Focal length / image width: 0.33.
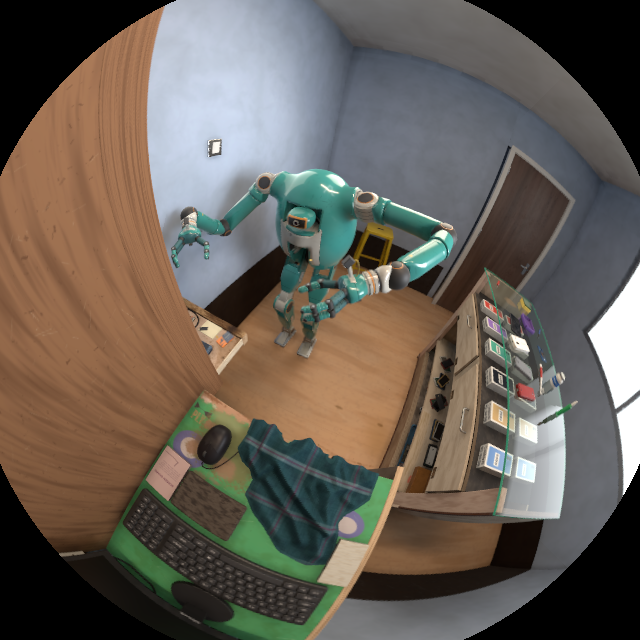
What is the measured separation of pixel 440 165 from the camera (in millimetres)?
1389

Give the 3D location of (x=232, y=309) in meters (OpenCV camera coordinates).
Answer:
(-0.655, -0.079, 1.490)

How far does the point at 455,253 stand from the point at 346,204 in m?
1.839

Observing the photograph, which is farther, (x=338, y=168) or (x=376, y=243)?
(x=376, y=243)

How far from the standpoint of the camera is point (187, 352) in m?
0.339

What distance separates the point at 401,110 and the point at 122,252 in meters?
2.319

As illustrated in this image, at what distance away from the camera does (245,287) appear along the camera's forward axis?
154.0cm

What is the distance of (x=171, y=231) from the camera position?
0.717 m

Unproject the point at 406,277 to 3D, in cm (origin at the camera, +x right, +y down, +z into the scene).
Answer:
(20.8, -10.2, 47.2)

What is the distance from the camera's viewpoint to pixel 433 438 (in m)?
0.952

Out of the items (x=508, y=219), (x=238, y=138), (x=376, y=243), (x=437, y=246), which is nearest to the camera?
(x=437, y=246)

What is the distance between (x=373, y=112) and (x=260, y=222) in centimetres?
158.1

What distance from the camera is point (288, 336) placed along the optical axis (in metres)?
1.667

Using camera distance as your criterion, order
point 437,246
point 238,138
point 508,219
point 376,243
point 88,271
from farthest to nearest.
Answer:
point 376,243
point 508,219
point 238,138
point 437,246
point 88,271

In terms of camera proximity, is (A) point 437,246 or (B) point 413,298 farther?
(B) point 413,298

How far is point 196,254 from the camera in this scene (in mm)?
935

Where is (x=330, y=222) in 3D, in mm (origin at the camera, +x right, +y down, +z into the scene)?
(42, -392, 788)

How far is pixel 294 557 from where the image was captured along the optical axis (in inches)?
8.75

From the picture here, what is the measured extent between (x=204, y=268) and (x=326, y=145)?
65.53 inches

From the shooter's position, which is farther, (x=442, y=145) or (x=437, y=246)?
(x=442, y=145)

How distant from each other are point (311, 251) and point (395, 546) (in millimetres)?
1838

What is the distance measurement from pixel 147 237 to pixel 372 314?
1.982m

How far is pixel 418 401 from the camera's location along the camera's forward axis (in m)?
1.319
